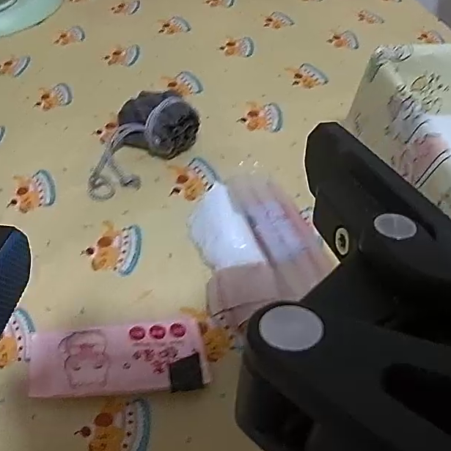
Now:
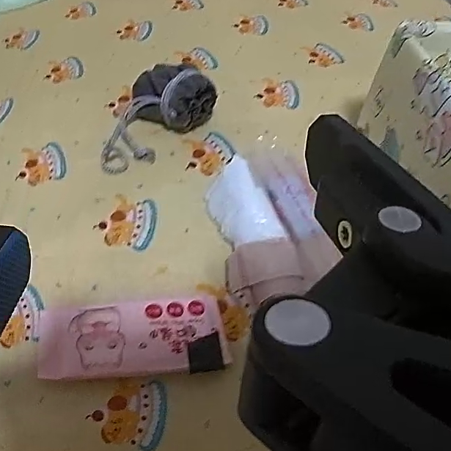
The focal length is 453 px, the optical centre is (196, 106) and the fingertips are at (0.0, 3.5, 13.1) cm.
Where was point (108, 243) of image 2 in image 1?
[95, 268]
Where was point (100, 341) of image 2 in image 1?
[86, 362]
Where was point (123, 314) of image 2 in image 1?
[108, 336]
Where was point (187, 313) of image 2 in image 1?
[169, 335]
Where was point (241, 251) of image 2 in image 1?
[221, 276]
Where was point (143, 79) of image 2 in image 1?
[128, 107]
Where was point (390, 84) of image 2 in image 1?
[367, 109]
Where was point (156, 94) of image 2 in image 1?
[140, 122]
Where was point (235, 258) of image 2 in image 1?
[215, 282]
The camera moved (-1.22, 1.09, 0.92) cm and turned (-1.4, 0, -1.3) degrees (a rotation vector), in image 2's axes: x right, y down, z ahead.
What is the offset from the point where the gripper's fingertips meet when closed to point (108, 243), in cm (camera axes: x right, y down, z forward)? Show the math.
Match in image 1: (95, 268)
Lens distortion: too large to triangulate
Depth ≈ 25.0 cm
Right of the camera ≈ -5.1 cm
Down from the camera ≈ 7.9 cm
From the fingertips = (right, down, depth) − fingertips = (-5.1, 7.9, 25.0) − (0.0, 3.5, 13.1) = (-5.1, 4.4, 11.9) cm
Is that point where the fingertips would close? no
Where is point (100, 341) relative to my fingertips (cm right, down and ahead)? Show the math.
Match in image 1: (86, 362)
Lens distortion: too large to triangulate
Depth ≈ 19.3 cm
Right of the camera ≈ -4.6 cm
Down from the camera ≈ 11.3 cm
From the fingertips = (right, down, depth) − fingertips = (-4.6, 11.3, 19.3) − (0.0, 3.5, 13.1) = (-4.6, 7.8, 6.2) cm
Is that point where the fingertips would close? no
